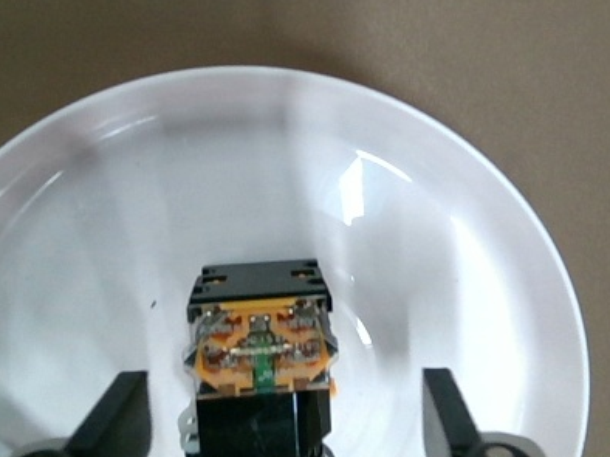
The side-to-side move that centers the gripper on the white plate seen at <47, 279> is 6 centimeters left.
